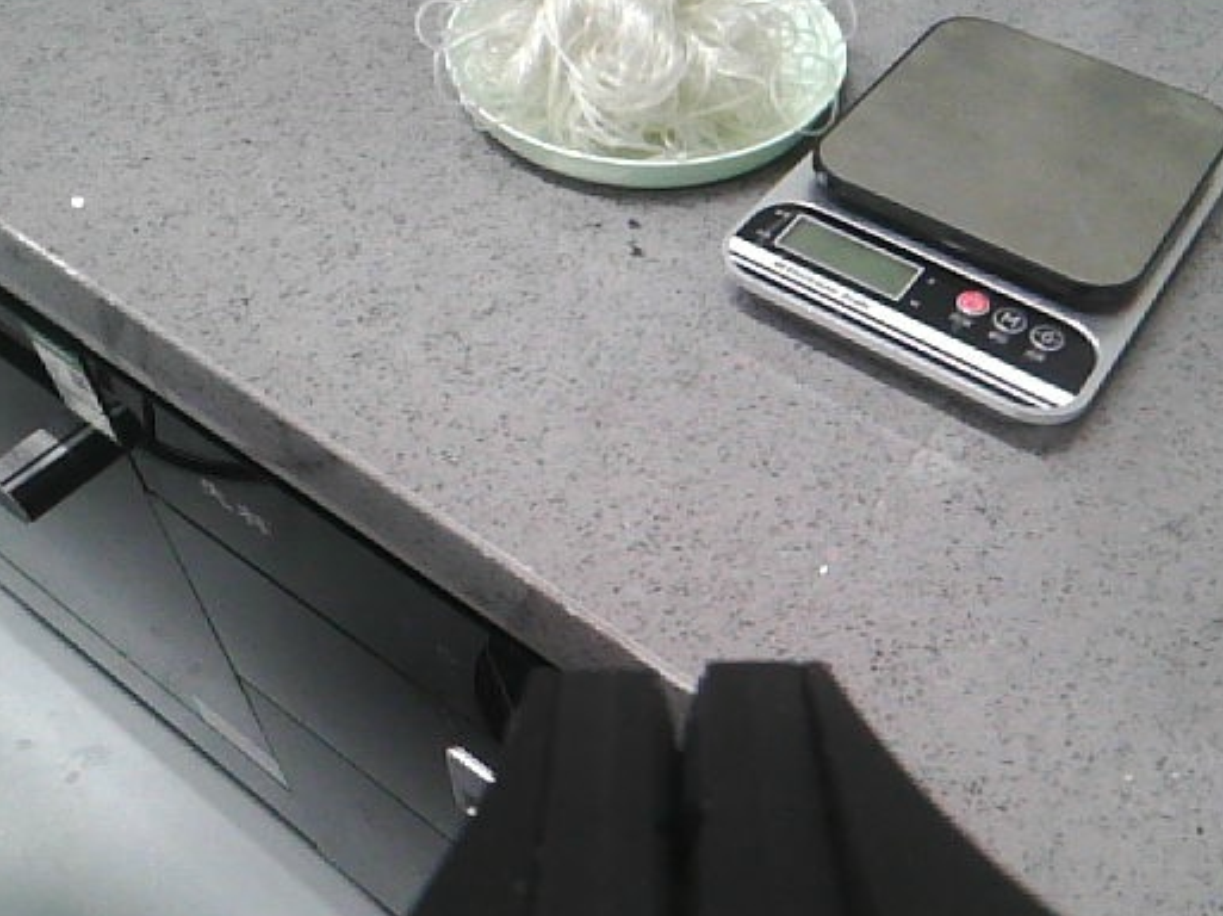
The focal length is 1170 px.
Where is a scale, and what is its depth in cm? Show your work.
Location: (990, 220)
Opposite edges: (835, 124), (1161, 287)
Size in the image = √((1161 - 835)² + (287 - 124)²) = 364 px
Actual size ≈ 14.1 cm
Distance = focal length × actual size / size in the image = 1170 × 14.1 / 364 = 45.3 cm
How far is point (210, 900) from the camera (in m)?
1.156
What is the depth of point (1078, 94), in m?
0.499
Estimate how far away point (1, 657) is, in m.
1.319
